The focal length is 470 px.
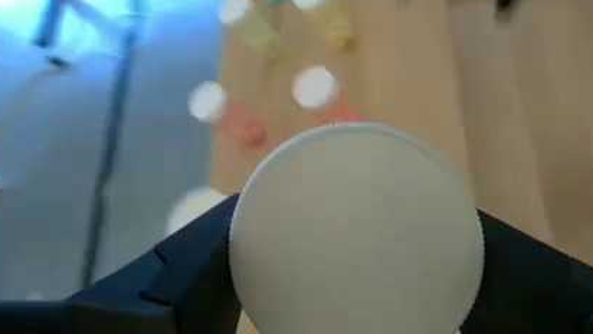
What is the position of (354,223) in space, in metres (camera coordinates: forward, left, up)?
(0.094, -0.012, -0.011)

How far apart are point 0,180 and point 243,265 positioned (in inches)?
96.33

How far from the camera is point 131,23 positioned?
2135mm

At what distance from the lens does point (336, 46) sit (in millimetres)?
349

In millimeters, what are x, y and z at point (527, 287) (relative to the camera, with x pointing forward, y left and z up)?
(68, -34, -17)

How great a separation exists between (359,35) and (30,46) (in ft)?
8.539

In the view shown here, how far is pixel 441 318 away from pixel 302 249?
0.030m

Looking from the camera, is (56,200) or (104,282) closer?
(104,282)

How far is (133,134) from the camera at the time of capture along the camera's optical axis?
72.62 inches

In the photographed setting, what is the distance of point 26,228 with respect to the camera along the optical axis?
1.938 meters

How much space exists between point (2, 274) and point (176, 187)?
2.904ft

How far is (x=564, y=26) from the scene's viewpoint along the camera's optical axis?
0.430m

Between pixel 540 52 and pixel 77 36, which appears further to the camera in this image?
pixel 77 36

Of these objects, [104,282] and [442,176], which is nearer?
[104,282]

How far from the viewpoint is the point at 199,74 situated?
1.806 metres

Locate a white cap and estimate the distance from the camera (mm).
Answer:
[356,244], 94 mm

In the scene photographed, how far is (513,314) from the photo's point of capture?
7.3 cm

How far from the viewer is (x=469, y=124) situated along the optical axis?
1.448 ft
